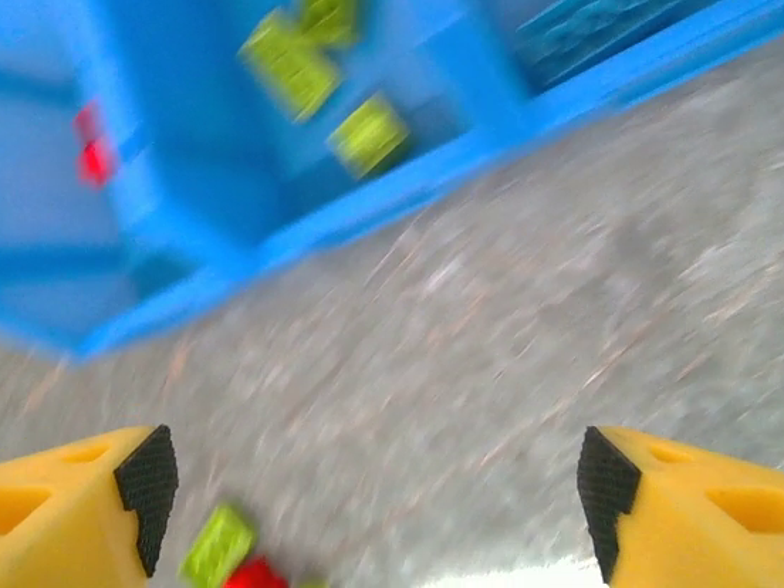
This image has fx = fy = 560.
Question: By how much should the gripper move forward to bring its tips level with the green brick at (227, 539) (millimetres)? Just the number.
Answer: 172

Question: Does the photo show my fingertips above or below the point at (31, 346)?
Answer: below

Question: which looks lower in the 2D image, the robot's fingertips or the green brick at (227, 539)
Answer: the green brick at (227, 539)

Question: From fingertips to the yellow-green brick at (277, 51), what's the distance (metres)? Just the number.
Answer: 0.289

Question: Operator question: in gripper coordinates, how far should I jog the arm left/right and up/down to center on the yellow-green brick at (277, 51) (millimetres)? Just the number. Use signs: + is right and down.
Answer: (-58, -30)

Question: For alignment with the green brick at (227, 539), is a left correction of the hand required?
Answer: yes

